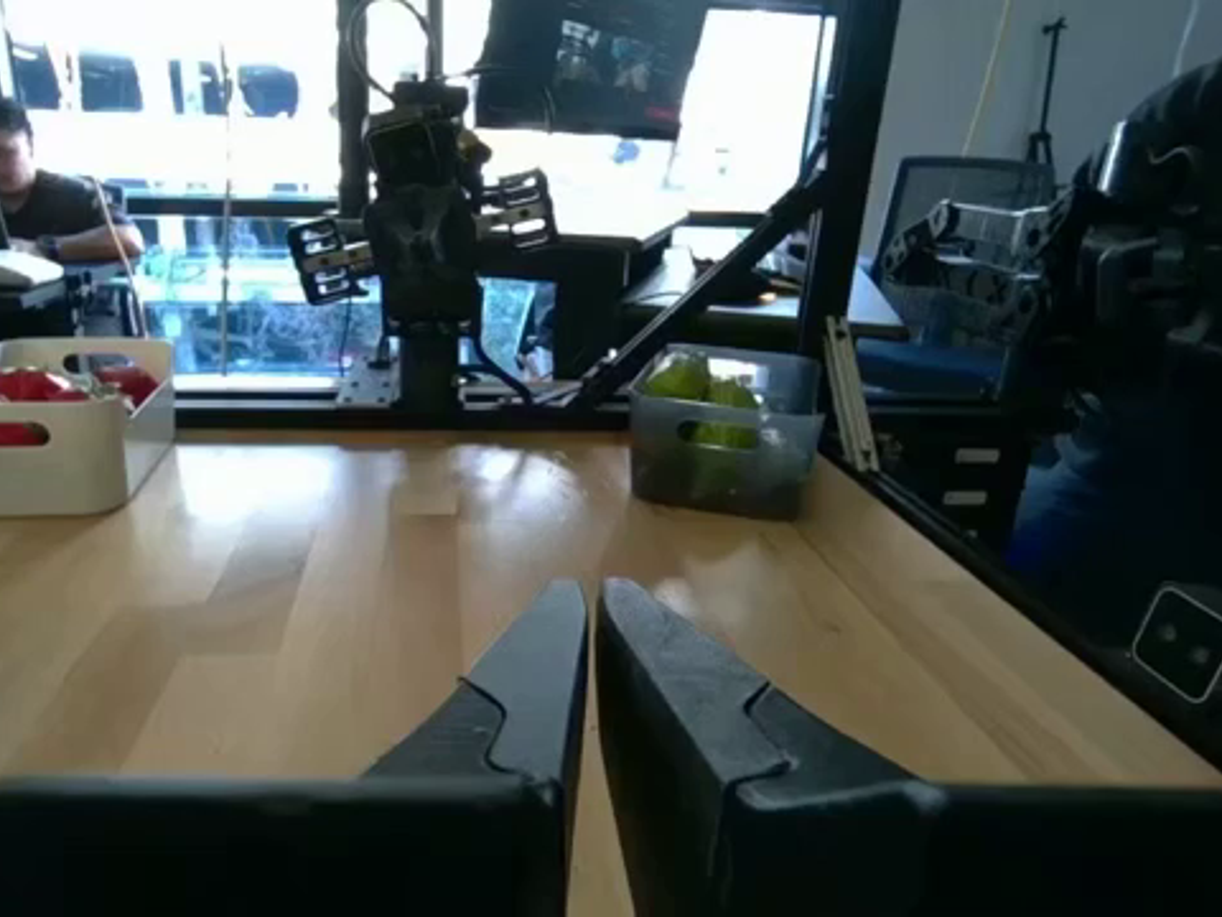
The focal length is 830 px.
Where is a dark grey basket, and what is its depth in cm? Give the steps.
Pixel: (742, 482)
Opposite edges: (632, 421), (816, 440)
Apparent size = √((816 - 632)² + (440 - 421)²) = 185 px
Real size ≈ 13.0 cm
Depth = focal length · real size / apparent size = 830 · 13.0 / 185 = 58.3 cm
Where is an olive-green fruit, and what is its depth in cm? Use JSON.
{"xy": [678, 380], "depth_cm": 65.7}
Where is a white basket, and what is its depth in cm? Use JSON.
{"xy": [72, 475], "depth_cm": 55.6}
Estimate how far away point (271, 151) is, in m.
3.330
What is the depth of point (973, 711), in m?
0.396
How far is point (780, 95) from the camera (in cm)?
344.1
